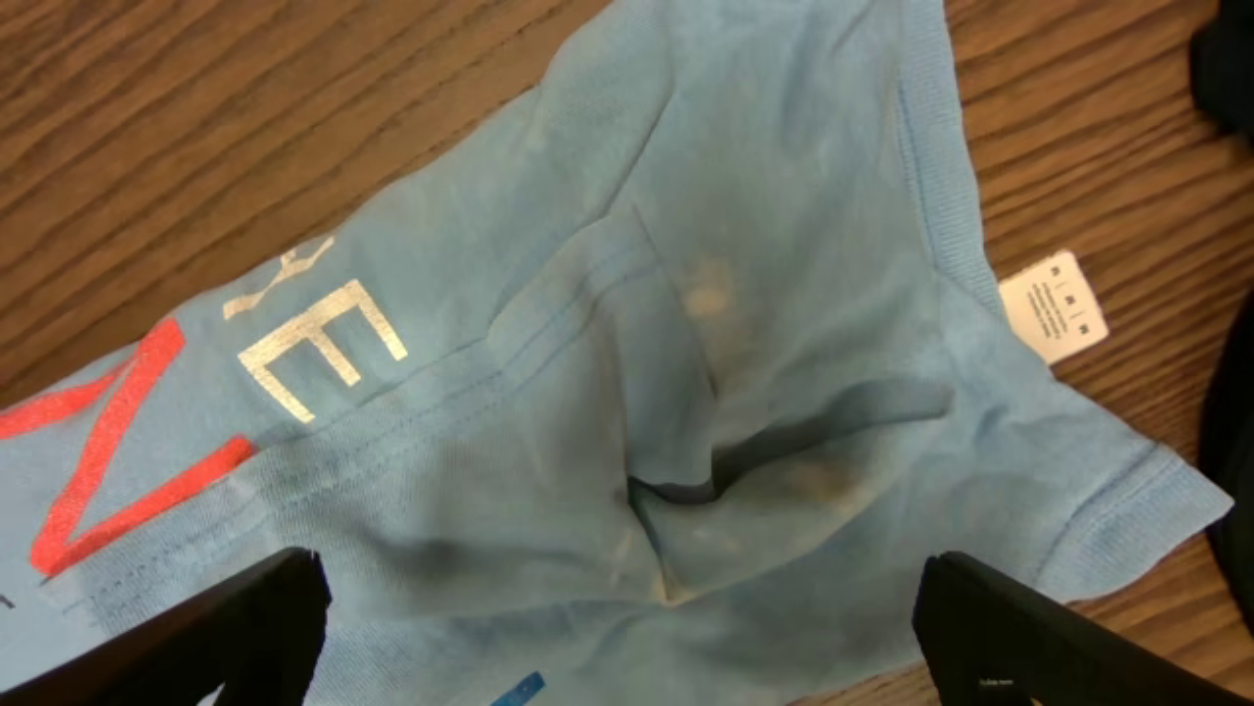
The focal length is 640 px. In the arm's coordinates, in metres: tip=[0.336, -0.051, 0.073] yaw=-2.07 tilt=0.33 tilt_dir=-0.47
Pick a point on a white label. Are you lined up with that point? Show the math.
White label: at (1047, 293)
Spot straight below the gripper: (623, 467)
Gap right in the image ~ 0.114 m
Gap up in the image ~ 0.044 m
Image right, in the arm's axes = (cos(yaw), sin(yaw)) = (cos(-2.07), sin(-2.07)) = (-0.479, -0.878)
Image up, in the arm's axes = (-sin(yaw), cos(yaw)) = (0.878, -0.479)
Move = gap right * image right + gap up * image up = 0.114 * (-0.479, -0.878) + 0.044 * (0.878, -0.479) = (-0.016, -0.121) m
Target = tip + move = (0.336, -0.051) + (-0.016, -0.121) = (0.320, -0.172) m
Length of the move = sqrt((-0.016)**2 + (-0.121)**2) = 0.122 m
Lined up (within 0.02 m)? 0.122 >= 0.02, so no
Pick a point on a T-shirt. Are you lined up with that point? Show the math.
T-shirt: at (633, 391)
Spot straight below the gripper: (623, 467)
Gap right in the image ~ 0.002 m
Gap up in the image ~ 0.018 m
Image right, in the arm's axes = (cos(yaw), sin(yaw)) = (cos(-2.07), sin(-2.07)) = (-0.479, -0.878)
Image up, in the arm's axes = (-sin(yaw), cos(yaw)) = (0.878, -0.479)
Move = gap right * image right + gap up * image up = 0.002 * (-0.479, -0.878) + 0.018 * (0.878, -0.479) = (0.015, -0.010) m
Target = tip + move = (0.336, -0.051) + (0.015, -0.010) = (0.351, -0.061) m
Length of the move = sqrt(0.015**2 + (-0.010)**2) = 0.018 m
Lined up (within 0.02 m)? 0.018 < 0.02, so yes
